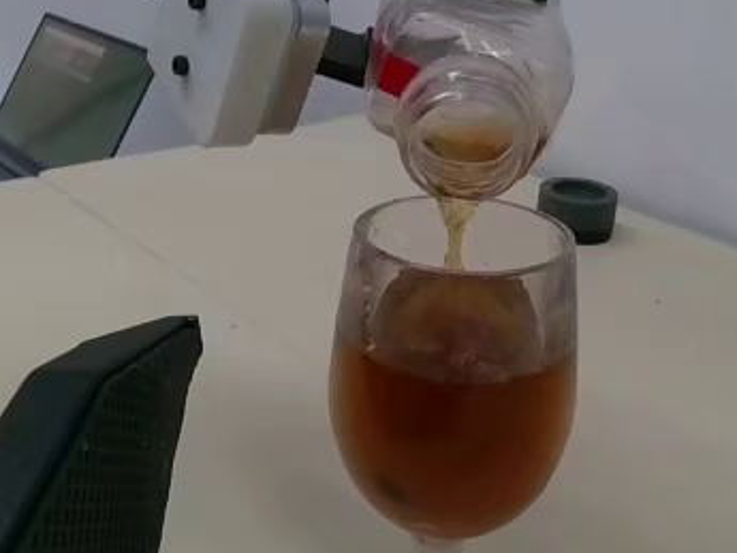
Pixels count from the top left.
**Could you tell me how far apart the spot at (x=460, y=364) and the spot at (x=278, y=20) really are (cm)? Just the number.**
9.3

**For the log: distance between the spot at (x=398, y=289) and the spot at (x=112, y=259) (cm)? Just the number.**
39.9

**ok so the spot at (x=507, y=54) and the spot at (x=278, y=20), which one is further away from the camera in this shot**
spot at (x=507, y=54)

**How far is the spot at (x=112, y=259) from me, looking through this camera (cm)? Just the number.**
56.6

**Length of the straight line joining the spot at (x=507, y=54) and the spot at (x=353, y=359) (cm)? Just the number.**
9.3

**Give me the depth of the spot at (x=398, y=289). Answer in cm. Just the number.**
20.9

**Please report the distance between the lens and the spot at (x=411, y=413). Answer in cm. Just the number.**
21.0

**What's the z-distance of the spot at (x=353, y=359) from the camera (cm)? Just the number.**
22.1

